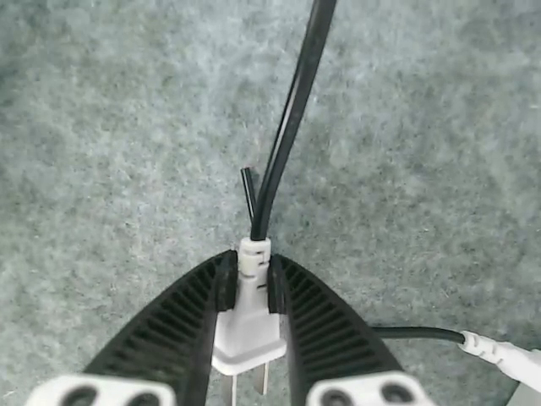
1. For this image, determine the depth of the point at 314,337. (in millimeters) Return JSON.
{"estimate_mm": 92}
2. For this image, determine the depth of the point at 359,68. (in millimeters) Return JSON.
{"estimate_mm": 136}
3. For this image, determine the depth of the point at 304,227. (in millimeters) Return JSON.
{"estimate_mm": 148}
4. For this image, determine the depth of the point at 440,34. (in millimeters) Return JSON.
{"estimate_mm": 135}
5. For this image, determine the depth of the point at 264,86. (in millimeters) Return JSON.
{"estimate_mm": 136}
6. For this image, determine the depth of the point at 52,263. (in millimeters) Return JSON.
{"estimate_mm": 147}
